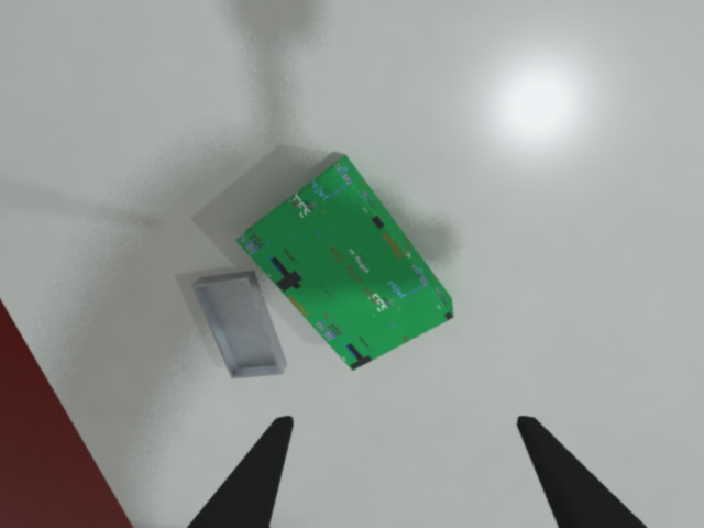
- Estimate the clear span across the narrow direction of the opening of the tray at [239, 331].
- 0.033 m
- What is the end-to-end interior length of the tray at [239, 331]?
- 0.070 m
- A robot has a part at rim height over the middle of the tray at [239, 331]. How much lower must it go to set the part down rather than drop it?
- 0.008 m
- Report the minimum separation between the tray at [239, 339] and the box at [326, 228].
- 0.019 m
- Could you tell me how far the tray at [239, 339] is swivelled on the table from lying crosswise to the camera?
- 77 degrees
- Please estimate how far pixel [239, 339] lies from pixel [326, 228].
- 0.116 m
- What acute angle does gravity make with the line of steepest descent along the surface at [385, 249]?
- 90 degrees
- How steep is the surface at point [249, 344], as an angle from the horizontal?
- 0 degrees
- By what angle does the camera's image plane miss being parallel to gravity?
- 63 degrees
